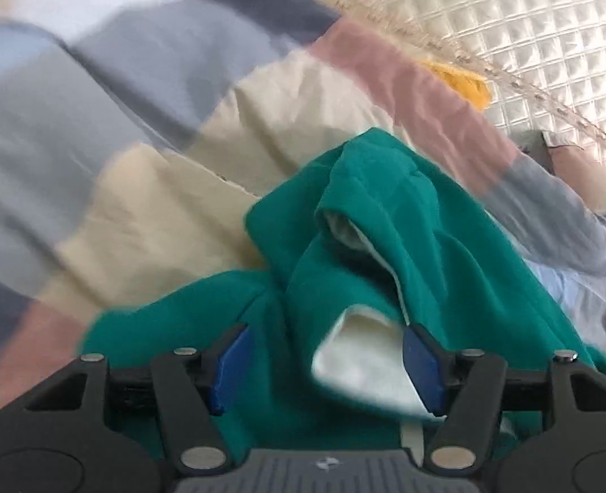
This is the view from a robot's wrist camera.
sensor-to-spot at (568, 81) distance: 63.4 centimeters.
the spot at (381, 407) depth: 18.9 centimeters.
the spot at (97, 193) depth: 24.8 centimeters.
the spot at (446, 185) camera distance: 31.4 centimeters.
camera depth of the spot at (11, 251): 22.8 centimeters.
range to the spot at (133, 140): 27.4 centimeters.
